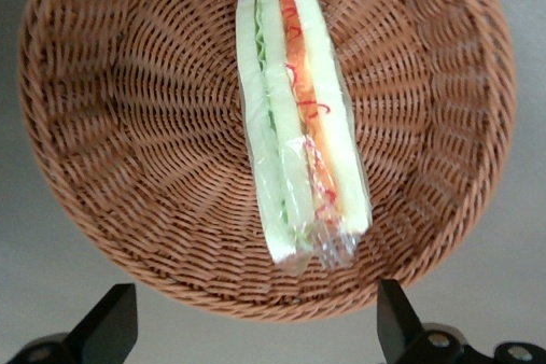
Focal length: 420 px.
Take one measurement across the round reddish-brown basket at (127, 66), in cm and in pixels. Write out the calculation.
True size: about 28.8 cm
Edge pixels: (21, 91), (514, 91)
Apparent size = 514 - 21 = 493 px
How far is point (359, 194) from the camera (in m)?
0.190
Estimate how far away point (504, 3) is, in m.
0.273
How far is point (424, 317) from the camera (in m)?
0.360
